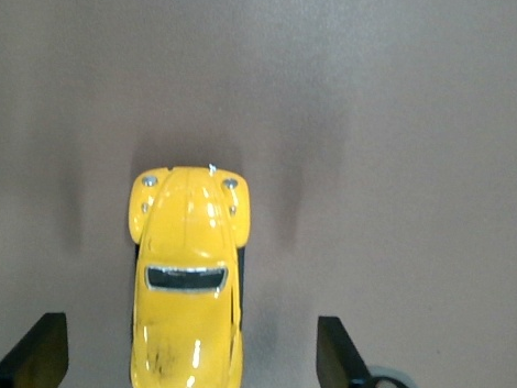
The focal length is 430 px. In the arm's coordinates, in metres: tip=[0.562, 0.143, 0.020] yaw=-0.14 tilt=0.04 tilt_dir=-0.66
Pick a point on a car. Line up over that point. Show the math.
Car: pixel (187, 289)
Spot straight below the gripper: (195, 324)
Gap right in the image ≈ -0.002 m
Gap up in the image ≈ 0.020 m
Image right, in the arm's axes = (cos(yaw), sin(yaw)) = (cos(-0.14), sin(-0.14)) = (0.990, -0.140)
Image up, in the arm's axes = (-sin(yaw), cos(yaw)) = (0.140, 0.990)
Move = gap right × image right + gap up × image up = -0.002 × (0.990, -0.140) + 0.020 × (0.140, 0.990) = (0.001, 0.020) m
Target = tip + move = (0.562, 0.143) + (0.001, 0.020) = (0.563, 0.163) m
Length of the move = √(0.001² + 0.020²) = 0.02002 m
Already lined up (within 0.02 m)? 0.02002 ≥ 0.02, so no
